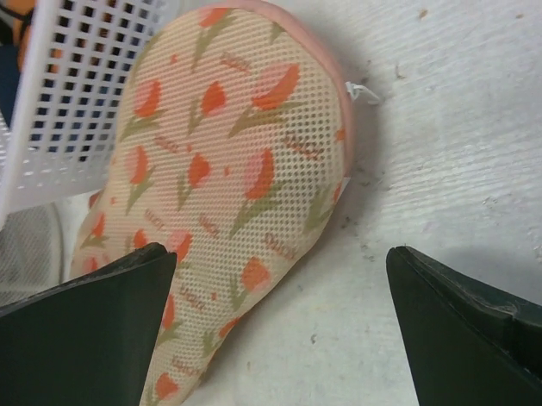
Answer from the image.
In order to align with the white basket at (15, 176), should the arm translate left or right? Tell me briefly.
=> Hmm, left.
